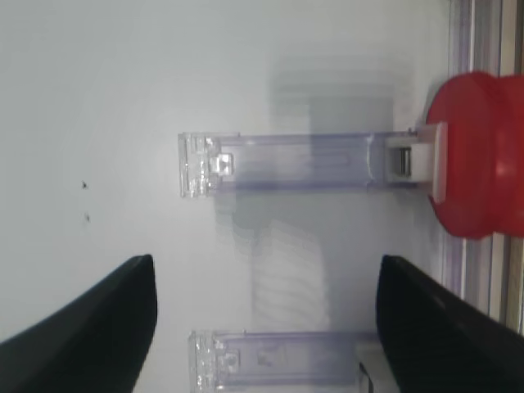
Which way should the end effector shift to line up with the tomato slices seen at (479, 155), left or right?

Right.

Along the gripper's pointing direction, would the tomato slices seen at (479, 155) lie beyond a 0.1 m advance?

No.

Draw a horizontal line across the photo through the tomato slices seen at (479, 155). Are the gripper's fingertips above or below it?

Below.

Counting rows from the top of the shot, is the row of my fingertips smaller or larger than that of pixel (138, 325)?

Smaller.

